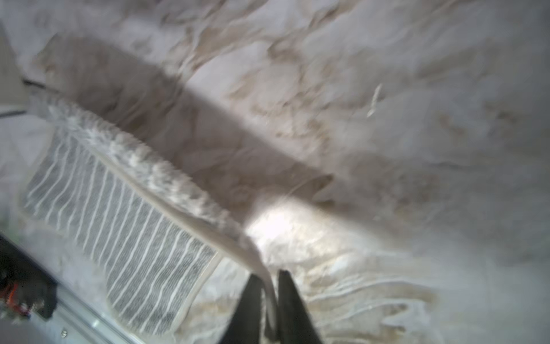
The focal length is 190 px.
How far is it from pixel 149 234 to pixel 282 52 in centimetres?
18.5

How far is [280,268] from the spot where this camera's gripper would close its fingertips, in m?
0.06

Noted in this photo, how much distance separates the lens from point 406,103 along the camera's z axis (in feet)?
0.35

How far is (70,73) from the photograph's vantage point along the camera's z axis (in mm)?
177

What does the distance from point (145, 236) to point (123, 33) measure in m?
0.16

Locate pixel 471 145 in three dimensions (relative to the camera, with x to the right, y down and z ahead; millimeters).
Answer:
(105, -12, 101)

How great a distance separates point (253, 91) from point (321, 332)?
0.17m

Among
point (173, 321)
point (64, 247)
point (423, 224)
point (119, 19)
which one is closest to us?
point (423, 224)

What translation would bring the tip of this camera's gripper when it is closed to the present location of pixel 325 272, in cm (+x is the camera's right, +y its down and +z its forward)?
(3.9, 1.8, 4.3)

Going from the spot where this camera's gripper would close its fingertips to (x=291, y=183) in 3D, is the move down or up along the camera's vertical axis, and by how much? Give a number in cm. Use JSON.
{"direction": "up", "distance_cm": 4.2}

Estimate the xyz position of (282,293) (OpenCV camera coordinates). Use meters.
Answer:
(0.005, 0.045, 0.076)

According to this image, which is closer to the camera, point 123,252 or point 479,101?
point 479,101

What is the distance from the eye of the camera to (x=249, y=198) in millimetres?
146

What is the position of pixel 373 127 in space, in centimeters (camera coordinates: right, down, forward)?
(6.0, -2.4, 11.3)

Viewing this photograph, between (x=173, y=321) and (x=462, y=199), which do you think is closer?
(x=462, y=199)

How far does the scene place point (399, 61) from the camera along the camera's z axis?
0.339 ft

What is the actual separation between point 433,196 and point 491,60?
6.7 centimetres

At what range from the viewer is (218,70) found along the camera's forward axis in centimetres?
13.4

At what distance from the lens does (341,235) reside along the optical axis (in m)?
0.13

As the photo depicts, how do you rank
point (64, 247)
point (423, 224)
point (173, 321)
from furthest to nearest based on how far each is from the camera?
1. point (64, 247)
2. point (173, 321)
3. point (423, 224)

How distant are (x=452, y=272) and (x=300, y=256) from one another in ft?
0.30

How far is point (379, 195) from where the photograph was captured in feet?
0.39

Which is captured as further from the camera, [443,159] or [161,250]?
[161,250]

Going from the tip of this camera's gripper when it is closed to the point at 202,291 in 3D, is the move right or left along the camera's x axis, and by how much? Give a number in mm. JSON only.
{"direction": "left", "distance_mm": 63}

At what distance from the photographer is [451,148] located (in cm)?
10.4

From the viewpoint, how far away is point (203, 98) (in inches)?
5.58

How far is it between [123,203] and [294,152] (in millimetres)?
172
